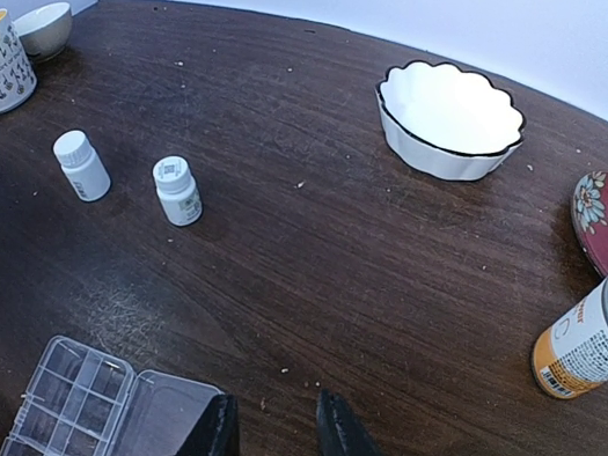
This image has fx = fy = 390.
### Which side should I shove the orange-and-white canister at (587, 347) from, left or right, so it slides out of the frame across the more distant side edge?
right

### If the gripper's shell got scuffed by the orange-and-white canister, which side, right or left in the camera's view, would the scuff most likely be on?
right

